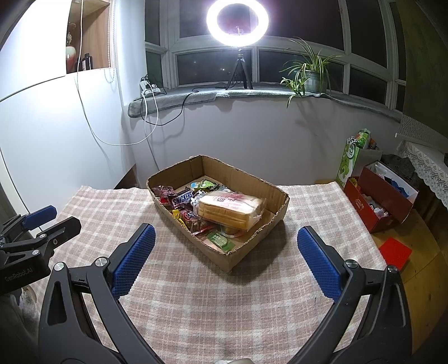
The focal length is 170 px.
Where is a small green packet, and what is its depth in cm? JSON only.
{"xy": [221, 242], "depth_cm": 27.0}
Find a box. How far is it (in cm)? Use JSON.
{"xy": [196, 168], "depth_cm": 43.8}
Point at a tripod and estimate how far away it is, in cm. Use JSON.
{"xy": [240, 63], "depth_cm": 63.6}
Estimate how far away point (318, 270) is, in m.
0.07
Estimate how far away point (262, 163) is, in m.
0.79
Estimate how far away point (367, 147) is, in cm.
62.0
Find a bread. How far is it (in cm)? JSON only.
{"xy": [240, 211], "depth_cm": 26.3}
